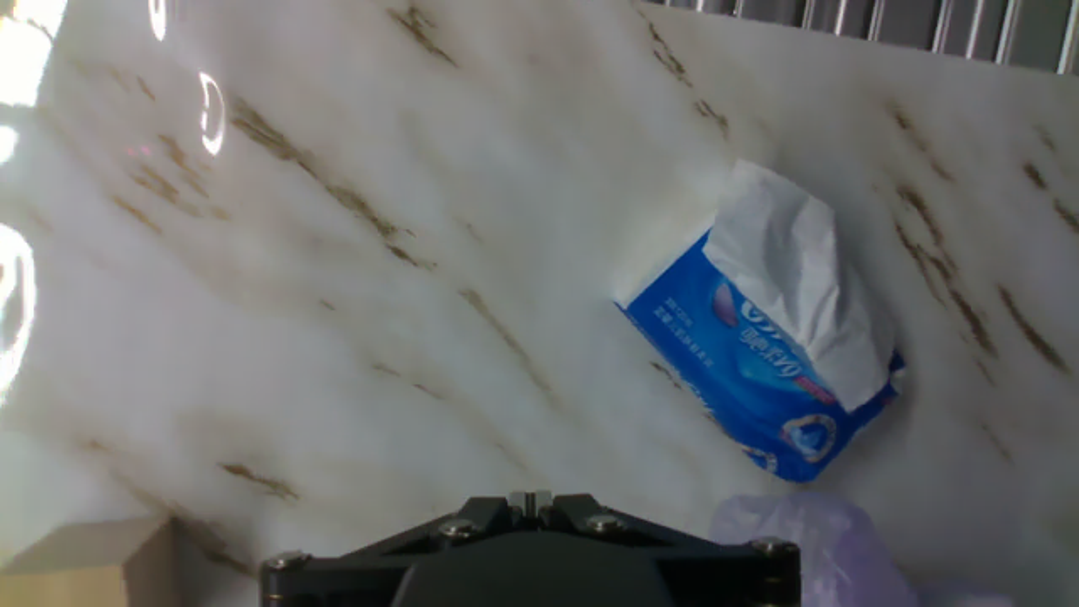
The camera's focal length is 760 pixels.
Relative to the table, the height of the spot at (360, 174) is 0.0cm.
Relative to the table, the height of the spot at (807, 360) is 5.5cm.
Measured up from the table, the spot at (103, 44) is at 0.0cm.
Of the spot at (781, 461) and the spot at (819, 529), the spot at (781, 461) is lower.
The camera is 41.2cm above the table.
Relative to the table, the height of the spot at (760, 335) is 5.2cm.
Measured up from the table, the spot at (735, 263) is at 5.8cm.
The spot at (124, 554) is 4.5cm above the table.
